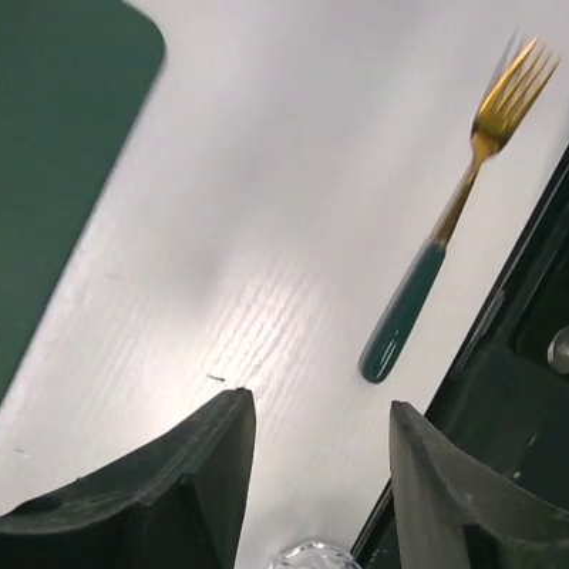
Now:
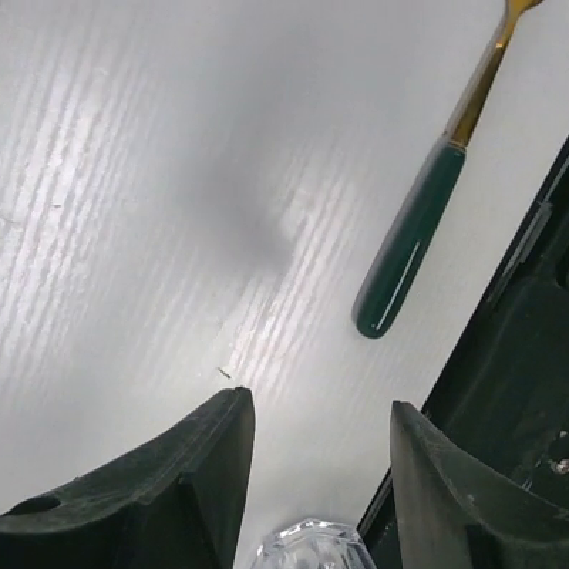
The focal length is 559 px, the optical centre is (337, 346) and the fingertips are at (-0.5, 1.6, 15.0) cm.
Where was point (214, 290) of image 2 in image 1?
[256, 338]
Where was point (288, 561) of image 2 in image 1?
out of view
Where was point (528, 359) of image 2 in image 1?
[489, 409]
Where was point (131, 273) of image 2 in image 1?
[194, 321]
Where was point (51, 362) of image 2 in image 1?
[118, 390]
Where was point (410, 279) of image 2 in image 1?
[405, 337]
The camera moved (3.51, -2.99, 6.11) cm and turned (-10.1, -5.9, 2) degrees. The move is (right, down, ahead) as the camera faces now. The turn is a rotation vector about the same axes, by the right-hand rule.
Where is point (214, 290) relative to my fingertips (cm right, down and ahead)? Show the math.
Same point in image 1: (256, 338)
Lens distortion: small
Without the rotation = (256, 338) rotated by (10.1, 5.9, -2) degrees = (311, 241)
Shift in x = 311 - 214 = 97 px
Pixels from centre = 311 - 337 = -26 px
Depth = (focal length * move right - pixels from centre * move ahead) / shift = (559 * 3.51 - (-26) * 6.11) / 97 = (1962.09 - (-158.86)) / 97 = 2120.95 / 97 = 21.9 cm
Right of the camera = (x - centre x) * depth / focal length = (214 - 337) * 21.9 / 559 = -4.8 cm
Down from the camera = (y - centre y) * depth / focal length = (290 - 346) * 21.9 / 559 = -2.2 cm
Offset = (right, down, depth) - fingertips = (-4.8, -2.2, 21.9) - (-0.5, 1.6, 15.0) = (-4.3, -3.8, 6.9) cm
Between the fingers? no
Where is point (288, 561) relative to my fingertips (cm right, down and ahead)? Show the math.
Same point in image 1: out of view, so can't triangulate
Depth: about 25.4 cm
Right of the camera = (x - centre x) * depth / focal length = (288 - 337) * 25.4 / 559 = -2.2 cm
Down from the camera = (y - centre y) * depth / focal length = (561 - 346) * 25.4 / 559 = 9.8 cm
Offset = (right, down, depth) - fingertips = (-2.2, 9.8, 25.4) - (-0.5, 1.6, 15.0) = (-1.7, 8.2, 10.4) cm
Between the fingers? no
